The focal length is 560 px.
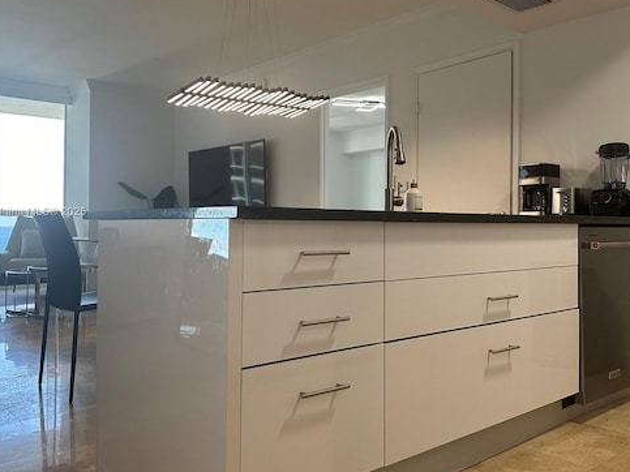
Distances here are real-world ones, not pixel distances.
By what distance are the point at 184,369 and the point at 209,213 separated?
1.37 ft

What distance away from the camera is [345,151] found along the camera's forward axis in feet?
37.0

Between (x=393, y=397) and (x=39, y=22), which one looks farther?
(x=39, y=22)

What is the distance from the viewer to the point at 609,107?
3.43m

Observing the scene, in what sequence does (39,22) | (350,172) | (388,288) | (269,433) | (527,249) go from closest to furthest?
(269,433), (388,288), (527,249), (39,22), (350,172)

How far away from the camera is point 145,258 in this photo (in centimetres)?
167

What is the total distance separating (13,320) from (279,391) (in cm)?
458

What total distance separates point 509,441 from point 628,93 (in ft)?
7.87

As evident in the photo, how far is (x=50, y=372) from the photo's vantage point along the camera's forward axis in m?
3.27

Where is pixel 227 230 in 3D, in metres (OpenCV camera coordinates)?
(-0.20, -0.01, 1.28)

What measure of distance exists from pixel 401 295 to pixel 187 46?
15.4 feet

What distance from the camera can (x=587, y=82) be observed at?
3538 millimetres

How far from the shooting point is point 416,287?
1688 millimetres

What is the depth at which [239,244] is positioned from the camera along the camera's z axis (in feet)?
4.25

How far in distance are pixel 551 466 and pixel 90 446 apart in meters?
1.68

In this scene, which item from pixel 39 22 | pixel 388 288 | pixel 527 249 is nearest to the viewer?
pixel 388 288

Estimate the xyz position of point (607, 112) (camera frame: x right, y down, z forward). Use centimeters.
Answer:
(186, -78, 344)

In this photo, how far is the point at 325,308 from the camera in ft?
4.80

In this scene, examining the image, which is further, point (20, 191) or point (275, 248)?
point (20, 191)

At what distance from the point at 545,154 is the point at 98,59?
16.0 ft

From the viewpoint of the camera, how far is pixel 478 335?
188cm

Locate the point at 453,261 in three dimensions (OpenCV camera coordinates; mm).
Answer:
(450, 82, 1800)
